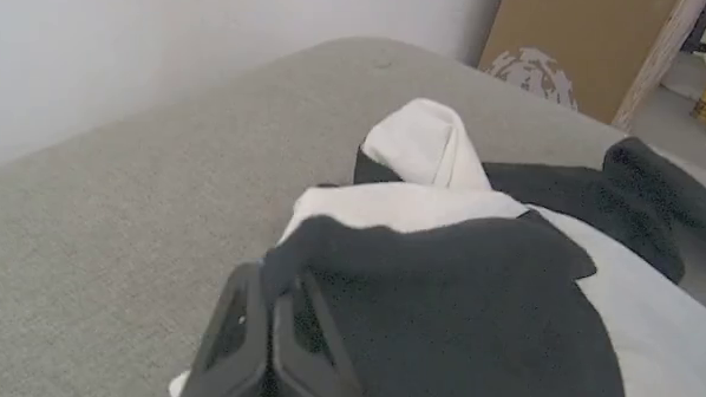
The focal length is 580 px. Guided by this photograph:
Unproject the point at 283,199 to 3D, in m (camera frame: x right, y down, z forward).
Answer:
(-0.043, 0.001, 0.355)

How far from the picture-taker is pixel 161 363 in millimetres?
246

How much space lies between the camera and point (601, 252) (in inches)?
12.68

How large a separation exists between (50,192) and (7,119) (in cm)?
17.7

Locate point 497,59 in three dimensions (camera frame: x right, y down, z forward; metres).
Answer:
(0.264, -0.257, 1.116)

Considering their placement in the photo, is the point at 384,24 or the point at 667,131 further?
the point at 667,131

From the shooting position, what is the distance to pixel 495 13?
3.722 feet

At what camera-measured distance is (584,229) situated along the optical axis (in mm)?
337

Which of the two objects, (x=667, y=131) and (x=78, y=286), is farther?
(x=667, y=131)

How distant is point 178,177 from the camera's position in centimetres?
36.1

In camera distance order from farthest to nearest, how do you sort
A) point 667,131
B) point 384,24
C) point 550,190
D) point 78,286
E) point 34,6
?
point 667,131 → point 384,24 → point 34,6 → point 550,190 → point 78,286

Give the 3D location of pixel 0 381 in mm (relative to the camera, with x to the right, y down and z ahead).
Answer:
(-146, 76, 227)

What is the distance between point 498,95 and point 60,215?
39.6 centimetres

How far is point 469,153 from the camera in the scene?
308mm

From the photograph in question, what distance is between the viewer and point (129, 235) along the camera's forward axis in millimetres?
310

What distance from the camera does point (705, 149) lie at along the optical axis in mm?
1308

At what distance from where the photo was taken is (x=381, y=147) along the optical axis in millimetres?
311

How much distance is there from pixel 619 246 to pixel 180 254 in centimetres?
23.6

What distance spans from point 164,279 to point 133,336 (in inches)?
1.46

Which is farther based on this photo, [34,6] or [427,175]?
[34,6]

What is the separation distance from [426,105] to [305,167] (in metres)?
0.102

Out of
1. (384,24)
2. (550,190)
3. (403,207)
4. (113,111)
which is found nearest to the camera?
(403,207)

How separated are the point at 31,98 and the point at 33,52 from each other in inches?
1.66
